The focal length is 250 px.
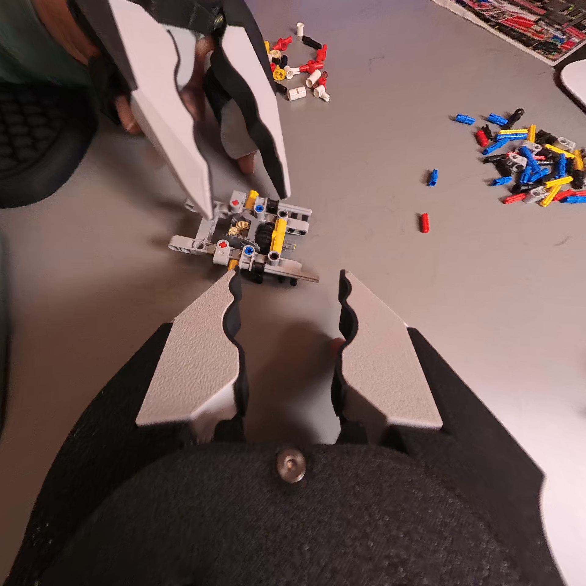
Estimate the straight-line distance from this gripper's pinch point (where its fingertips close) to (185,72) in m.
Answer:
0.149

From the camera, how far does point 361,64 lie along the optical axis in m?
0.252

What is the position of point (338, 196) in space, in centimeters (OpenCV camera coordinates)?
(3.6, -7.7, 19.7)

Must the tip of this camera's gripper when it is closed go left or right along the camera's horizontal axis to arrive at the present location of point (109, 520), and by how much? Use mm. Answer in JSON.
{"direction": "left", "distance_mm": 32}

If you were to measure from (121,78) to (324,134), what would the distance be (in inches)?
6.17

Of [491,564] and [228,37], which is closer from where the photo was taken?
[491,564]

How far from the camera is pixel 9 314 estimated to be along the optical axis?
168 millimetres

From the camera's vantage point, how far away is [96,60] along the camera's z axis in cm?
13.2

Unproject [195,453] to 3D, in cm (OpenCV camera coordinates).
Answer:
(-2.0, 3.3, 5.1)

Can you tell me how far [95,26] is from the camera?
4.24 inches

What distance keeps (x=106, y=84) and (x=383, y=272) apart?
19.4 centimetres

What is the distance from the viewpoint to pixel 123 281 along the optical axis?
17.5 centimetres

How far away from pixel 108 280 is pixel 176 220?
0.065m

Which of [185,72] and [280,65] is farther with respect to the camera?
[280,65]

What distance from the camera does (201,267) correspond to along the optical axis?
17.8 cm

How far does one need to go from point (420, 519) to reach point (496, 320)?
164mm

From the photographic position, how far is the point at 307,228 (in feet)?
0.565

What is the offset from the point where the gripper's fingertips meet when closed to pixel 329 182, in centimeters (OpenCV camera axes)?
(3.0, -7.7, 5.0)

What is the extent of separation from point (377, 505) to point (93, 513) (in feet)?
0.169

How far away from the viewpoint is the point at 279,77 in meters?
0.243

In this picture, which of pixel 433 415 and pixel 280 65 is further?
pixel 280 65

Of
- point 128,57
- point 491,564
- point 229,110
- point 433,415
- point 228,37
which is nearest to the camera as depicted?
point 491,564

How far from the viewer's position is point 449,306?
16.5cm

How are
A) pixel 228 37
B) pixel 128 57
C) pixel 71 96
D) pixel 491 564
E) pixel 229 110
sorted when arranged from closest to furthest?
pixel 491 564 < pixel 128 57 < pixel 228 37 < pixel 229 110 < pixel 71 96

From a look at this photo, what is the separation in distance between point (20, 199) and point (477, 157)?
37.2 centimetres

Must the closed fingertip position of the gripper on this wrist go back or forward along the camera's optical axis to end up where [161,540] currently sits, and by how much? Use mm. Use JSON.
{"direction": "back", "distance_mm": 112}

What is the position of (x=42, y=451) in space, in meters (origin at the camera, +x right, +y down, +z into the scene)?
(-0.142, 0.090, 0.140)
